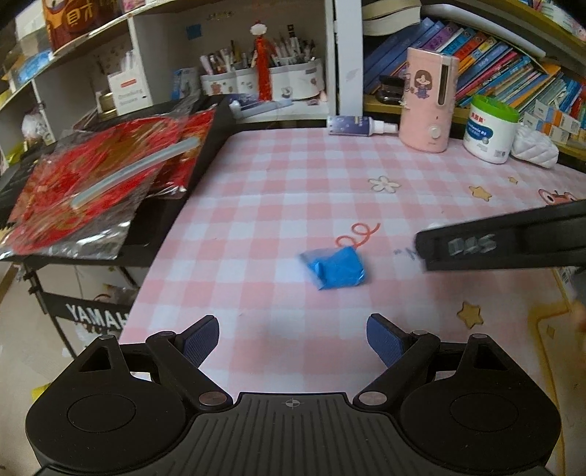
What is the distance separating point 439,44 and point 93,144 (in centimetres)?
68.5

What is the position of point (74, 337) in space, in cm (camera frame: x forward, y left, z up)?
(85.9, 94.9, -36.3)

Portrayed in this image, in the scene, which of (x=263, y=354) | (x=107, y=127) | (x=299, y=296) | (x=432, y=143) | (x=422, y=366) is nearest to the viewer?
(x=422, y=366)

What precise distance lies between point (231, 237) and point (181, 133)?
17.9 cm

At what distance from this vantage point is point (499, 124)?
0.308 meters

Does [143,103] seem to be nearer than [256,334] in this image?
No

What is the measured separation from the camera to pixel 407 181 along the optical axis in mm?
323

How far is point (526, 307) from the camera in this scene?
18.5cm

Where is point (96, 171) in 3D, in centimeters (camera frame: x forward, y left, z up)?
(31.4, 29.4, 12.1)

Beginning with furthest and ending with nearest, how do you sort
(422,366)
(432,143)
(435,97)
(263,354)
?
(432,143), (435,97), (263,354), (422,366)

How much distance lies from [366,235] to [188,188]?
0.224 m

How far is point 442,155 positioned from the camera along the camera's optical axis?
0.374 m

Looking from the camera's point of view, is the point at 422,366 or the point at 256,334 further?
the point at 256,334

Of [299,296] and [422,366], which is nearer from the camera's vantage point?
[422,366]

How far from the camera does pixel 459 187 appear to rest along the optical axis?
1.029 ft

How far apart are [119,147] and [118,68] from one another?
550 millimetres

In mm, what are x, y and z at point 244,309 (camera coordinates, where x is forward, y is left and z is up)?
(215, 40, -46)

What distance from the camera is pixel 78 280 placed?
26.93 inches

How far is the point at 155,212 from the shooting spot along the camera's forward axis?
11.16 inches

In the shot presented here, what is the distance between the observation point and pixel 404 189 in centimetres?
31.1

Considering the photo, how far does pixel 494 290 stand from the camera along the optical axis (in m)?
0.204

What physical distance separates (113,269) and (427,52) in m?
1.161

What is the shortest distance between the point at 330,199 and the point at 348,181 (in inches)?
1.73
